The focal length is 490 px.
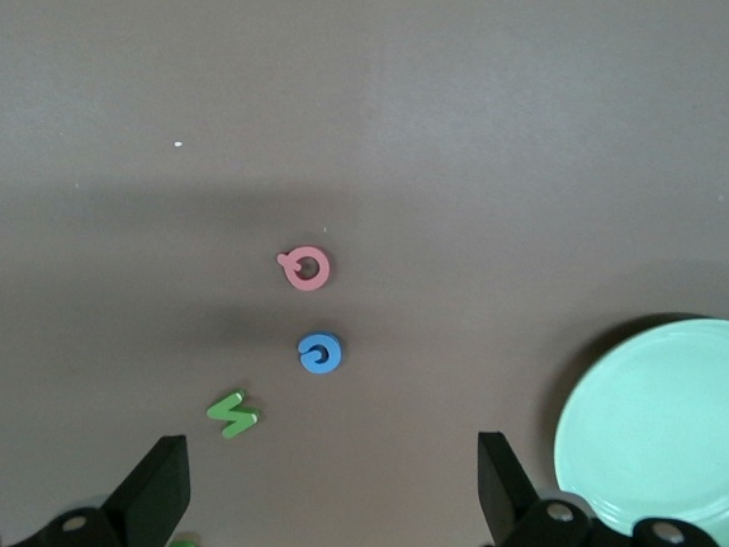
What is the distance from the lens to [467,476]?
0.399 meters

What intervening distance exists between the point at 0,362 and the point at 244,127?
27.0 centimetres

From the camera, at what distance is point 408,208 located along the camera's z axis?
1.151 feet

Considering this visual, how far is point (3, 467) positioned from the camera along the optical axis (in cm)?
40.6

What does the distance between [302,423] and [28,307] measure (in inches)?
9.01

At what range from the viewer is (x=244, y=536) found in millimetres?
417

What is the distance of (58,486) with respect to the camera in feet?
1.344

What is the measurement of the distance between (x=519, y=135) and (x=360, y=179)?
114 millimetres

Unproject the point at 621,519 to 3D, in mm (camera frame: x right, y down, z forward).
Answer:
(206, 197, 392)

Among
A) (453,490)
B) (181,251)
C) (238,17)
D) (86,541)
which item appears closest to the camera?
(86,541)

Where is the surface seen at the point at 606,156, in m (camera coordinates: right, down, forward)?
(0.170, -0.082, 0.340)

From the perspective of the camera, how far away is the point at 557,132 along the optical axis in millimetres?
337

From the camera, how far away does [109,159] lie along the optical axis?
13.68 inches

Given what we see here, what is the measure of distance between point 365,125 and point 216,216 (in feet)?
0.413

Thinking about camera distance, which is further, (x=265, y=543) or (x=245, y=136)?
(x=265, y=543)

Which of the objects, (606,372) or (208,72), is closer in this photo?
(208,72)

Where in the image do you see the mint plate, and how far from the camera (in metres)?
(667, 432), 0.384 metres

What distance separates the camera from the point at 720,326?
348 mm
